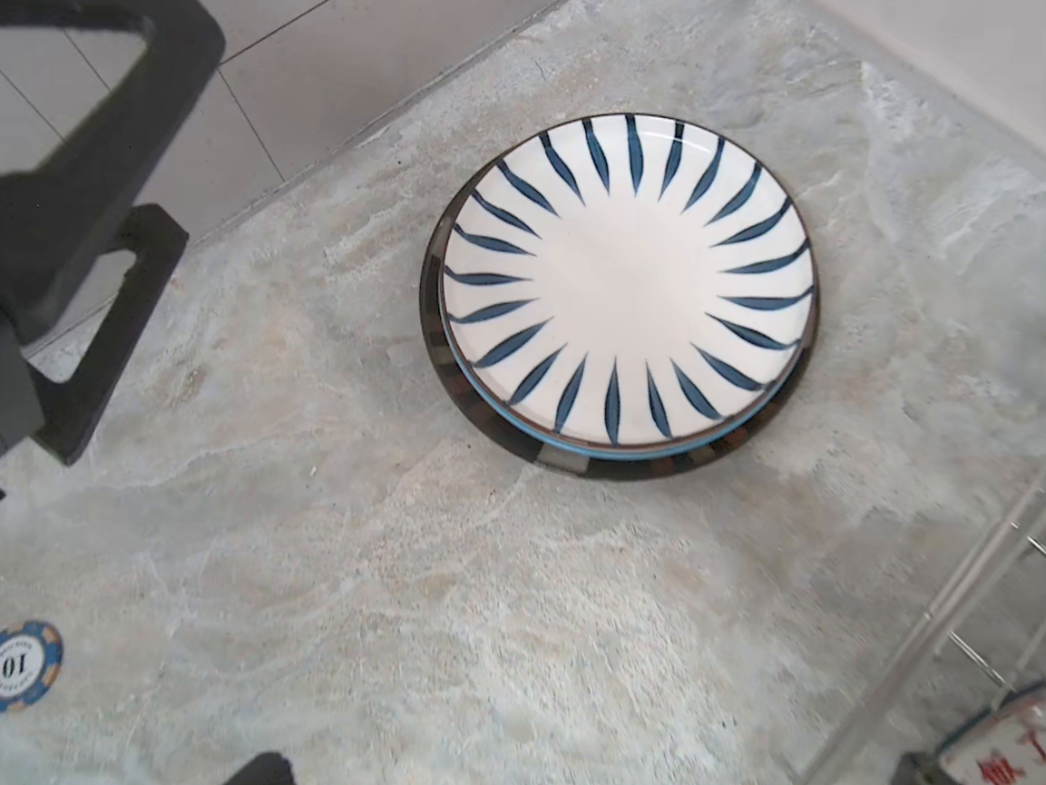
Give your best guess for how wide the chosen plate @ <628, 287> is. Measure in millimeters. 203 millimeters
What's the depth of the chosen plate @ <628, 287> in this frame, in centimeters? 33.7 centimeters
